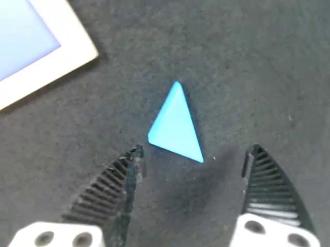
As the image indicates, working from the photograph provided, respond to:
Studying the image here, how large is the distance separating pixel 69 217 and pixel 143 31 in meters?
0.09

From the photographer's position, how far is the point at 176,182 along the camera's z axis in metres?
0.15

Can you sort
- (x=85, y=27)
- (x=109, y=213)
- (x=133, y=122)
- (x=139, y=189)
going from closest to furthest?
(x=109, y=213)
(x=85, y=27)
(x=133, y=122)
(x=139, y=189)

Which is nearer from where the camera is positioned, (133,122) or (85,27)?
(85,27)

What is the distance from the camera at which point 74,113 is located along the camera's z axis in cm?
12.6

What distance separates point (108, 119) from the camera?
0.13m

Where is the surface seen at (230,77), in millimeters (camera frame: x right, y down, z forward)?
(37, -23, 125)

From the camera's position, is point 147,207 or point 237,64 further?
point 147,207

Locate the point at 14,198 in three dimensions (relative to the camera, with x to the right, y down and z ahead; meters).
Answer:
(-0.092, 0.049, 0.147)

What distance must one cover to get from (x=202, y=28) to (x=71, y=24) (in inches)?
2.34

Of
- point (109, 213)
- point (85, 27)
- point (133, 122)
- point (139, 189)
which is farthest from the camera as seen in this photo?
point (139, 189)

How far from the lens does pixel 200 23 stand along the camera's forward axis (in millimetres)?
112

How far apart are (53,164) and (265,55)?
13.2 cm

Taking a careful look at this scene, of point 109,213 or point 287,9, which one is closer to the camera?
point 109,213

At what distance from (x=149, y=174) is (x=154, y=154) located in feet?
0.05

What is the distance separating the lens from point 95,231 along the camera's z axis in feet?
0.24

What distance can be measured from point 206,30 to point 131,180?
0.262 feet

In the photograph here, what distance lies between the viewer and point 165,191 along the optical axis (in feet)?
0.51

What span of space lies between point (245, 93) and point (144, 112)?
5.6 centimetres

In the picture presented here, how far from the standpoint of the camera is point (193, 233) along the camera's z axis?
175 millimetres

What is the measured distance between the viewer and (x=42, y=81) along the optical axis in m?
0.11

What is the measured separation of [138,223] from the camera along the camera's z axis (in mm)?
166

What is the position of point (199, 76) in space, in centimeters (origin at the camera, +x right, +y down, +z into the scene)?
(2.0, -2.3, 12.3)
